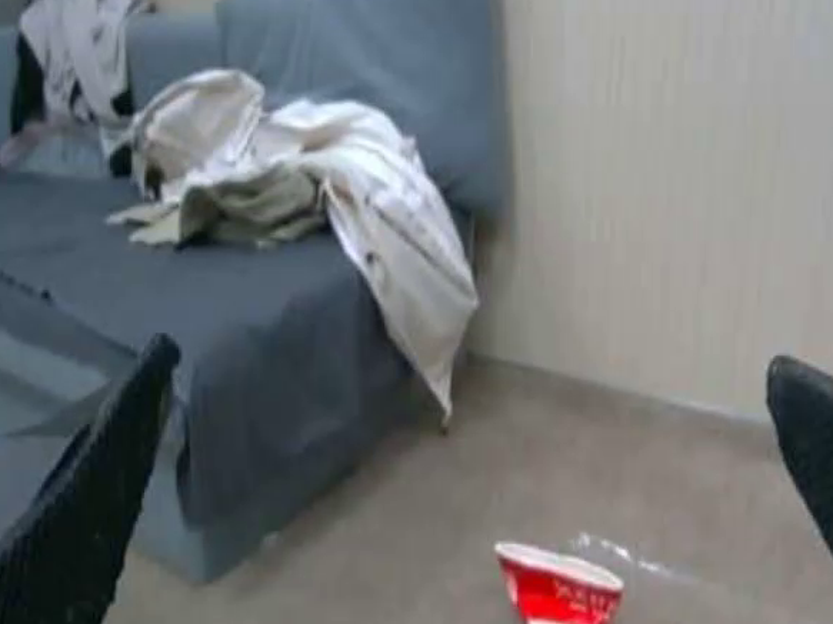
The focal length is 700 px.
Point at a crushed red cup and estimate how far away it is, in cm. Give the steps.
Location: (559, 593)
Edges: (507, 588), (613, 614)
Size in the image = sqrt((613 - 507)**2 + (614 - 588)**2) = 109 px
Physical size ~ 12.8 cm
Depth = focal length * physical size / size in the image = 700 * 12.8 / 109 = 82.2 cm
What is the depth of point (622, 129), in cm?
123.1
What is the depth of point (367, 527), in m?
1.054
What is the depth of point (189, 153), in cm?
135.1
